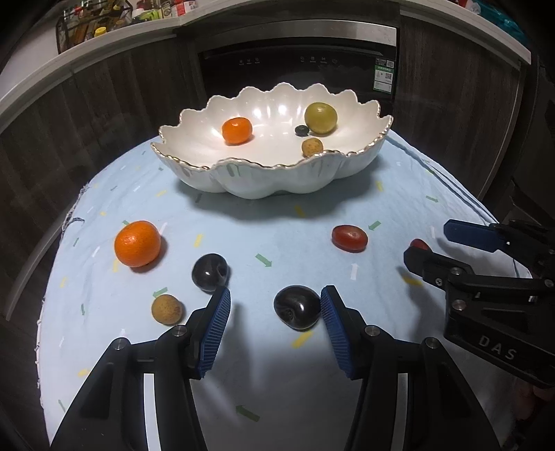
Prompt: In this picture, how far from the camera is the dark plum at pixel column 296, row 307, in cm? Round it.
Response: It's roughly 12 centimetres from the lens.

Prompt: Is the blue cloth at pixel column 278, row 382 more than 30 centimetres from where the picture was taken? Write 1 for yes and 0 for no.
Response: 0

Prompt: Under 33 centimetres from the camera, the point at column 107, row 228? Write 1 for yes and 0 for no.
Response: 1

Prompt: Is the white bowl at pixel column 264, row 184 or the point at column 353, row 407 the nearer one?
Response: the point at column 353, row 407

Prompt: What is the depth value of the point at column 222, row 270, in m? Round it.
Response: Roughly 0.15 metres from the viewpoint.

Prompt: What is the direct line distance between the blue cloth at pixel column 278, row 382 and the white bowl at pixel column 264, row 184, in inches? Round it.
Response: Straight line: 5 inches.

